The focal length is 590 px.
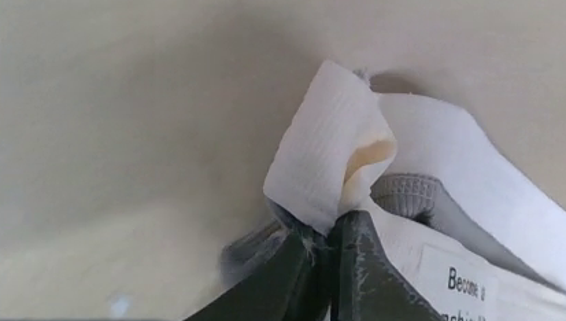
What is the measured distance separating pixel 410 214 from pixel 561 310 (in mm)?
93

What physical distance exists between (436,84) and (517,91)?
34 millimetres

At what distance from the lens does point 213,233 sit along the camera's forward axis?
0.192 meters

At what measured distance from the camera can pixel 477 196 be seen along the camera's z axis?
0.694 ft

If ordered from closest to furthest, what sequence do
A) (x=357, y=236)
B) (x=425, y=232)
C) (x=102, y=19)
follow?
(x=357, y=236) → (x=102, y=19) → (x=425, y=232)

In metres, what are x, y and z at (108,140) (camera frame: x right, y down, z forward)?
(-0.048, -0.006, 0.174)

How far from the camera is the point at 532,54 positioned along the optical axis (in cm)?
20.0

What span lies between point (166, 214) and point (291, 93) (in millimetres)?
52

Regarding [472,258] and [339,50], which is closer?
[339,50]

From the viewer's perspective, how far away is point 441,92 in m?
0.196

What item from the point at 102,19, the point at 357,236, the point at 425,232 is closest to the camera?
the point at 357,236

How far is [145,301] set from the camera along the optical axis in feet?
0.636

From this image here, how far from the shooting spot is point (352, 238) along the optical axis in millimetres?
127

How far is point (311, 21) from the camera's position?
0.580 ft

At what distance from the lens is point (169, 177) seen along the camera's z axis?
18.2 centimetres

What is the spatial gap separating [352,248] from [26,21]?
0.340 ft

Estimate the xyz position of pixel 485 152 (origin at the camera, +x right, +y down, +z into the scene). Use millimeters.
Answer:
(74, -3, 208)

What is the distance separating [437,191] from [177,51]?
0.324 feet

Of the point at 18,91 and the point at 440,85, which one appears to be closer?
the point at 18,91

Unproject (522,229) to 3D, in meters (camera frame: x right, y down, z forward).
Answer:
(0.095, 0.028, 0.224)

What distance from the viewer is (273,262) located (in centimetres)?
11.2

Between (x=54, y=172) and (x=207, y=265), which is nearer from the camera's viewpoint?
(x=54, y=172)
